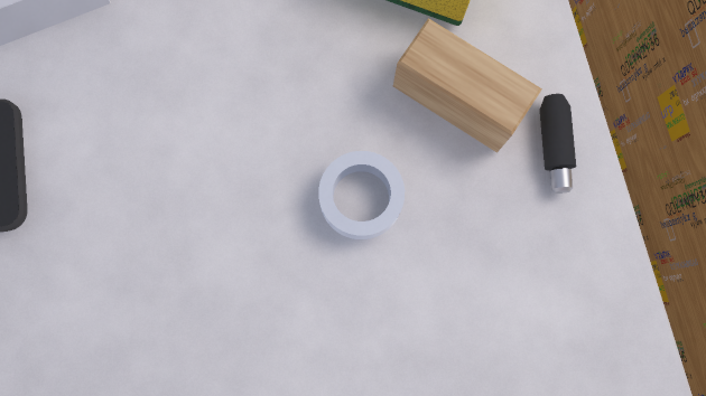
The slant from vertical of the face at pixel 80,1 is 0 deg.
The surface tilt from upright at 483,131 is 0 deg.
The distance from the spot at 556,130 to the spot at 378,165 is 102 millimeters.
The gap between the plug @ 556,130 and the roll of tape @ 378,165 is 81 millimeters.
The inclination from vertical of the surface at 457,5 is 0 deg.
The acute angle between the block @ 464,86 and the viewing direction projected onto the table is 58 deg.
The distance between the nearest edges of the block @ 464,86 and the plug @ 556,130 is 7 millimeters.
